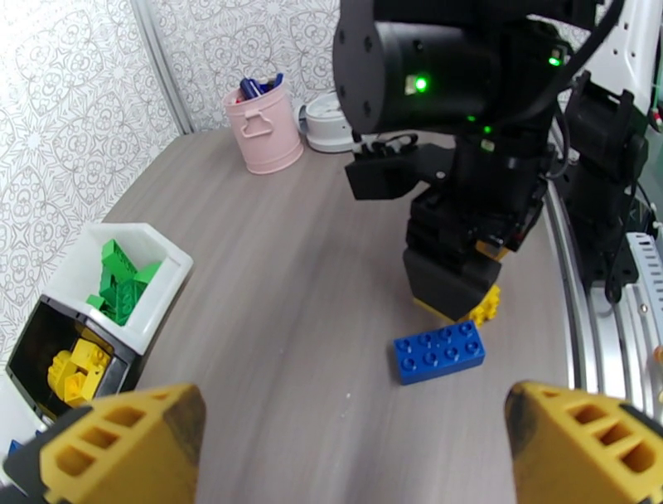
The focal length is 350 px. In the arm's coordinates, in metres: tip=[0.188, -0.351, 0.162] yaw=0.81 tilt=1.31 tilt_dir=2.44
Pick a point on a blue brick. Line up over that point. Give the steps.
Blue brick: pixel (439, 350)
Spot straight below the gripper: (393, 475)
Gap right in the picture ≈ 0.040 m
Gap up in the picture ≈ 0.085 m
Picture right, in the arm's axes = (cos(yaw), sin(yaw)) = (cos(0.81), sin(0.81)) = (0.689, 0.724)
Picture up, in the arm's axes = (-sin(yaw), cos(yaw)) = (-0.724, 0.689)
Move = gap right × picture right + gap up × picture up = 0.040 × (0.689, 0.724) + 0.085 × (-0.724, 0.689) = (-0.034, 0.088) m
Target = tip + move = (0.188, -0.351) + (-0.034, 0.088) = (0.154, -0.263) m
Distance to move = √((-0.034)² + 0.088²) = 0.094 m
Lined up before moving (within 0.02 m)? 0.094 ≥ 0.02, so no
